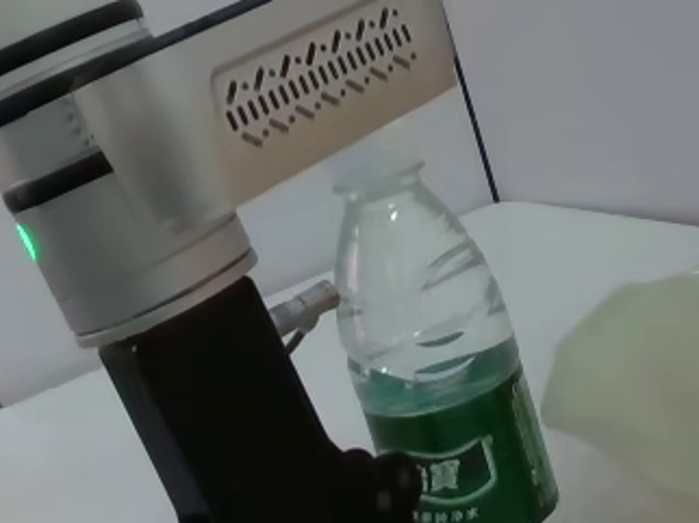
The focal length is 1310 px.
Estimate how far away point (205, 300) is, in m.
0.324
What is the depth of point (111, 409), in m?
0.810
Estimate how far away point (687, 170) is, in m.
0.818
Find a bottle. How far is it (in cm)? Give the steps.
Position in the image: (426, 330)
Endpoints: (363, 404), (518, 360)
Span in pixels = √((518 − 363)² + (404 − 360)²) = 161 px
True span ≈ 5.5 cm
Depth = focal length × true span ÷ span in pixels = 1310 × 5.5 ÷ 161 = 44.8 cm
